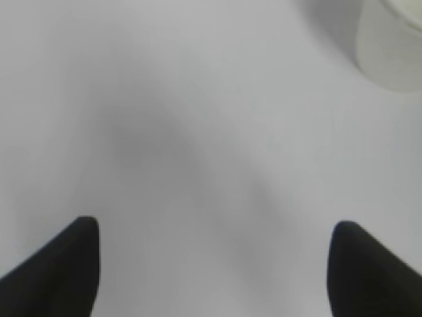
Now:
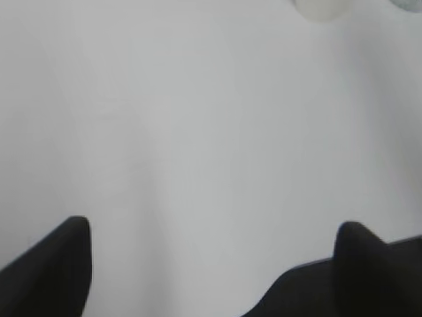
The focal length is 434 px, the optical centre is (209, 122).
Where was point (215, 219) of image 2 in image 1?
out of view
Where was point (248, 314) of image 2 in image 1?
out of view
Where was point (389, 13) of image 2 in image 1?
out of view
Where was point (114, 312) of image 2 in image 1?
out of view
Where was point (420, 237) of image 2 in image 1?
out of view
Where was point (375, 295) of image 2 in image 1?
on the gripper
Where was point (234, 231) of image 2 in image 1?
out of view
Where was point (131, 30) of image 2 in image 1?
hidden
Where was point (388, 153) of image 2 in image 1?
out of view
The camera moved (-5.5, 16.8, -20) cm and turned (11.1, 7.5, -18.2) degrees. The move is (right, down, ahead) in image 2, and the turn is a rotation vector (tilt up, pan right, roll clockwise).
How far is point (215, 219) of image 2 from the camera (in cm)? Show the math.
Same point in image 1: out of view, so can't triangulate
Depth ≈ 33.5 cm
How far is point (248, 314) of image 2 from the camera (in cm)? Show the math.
Same point in image 1: out of view, so can't triangulate
Depth ≈ 30.3 cm
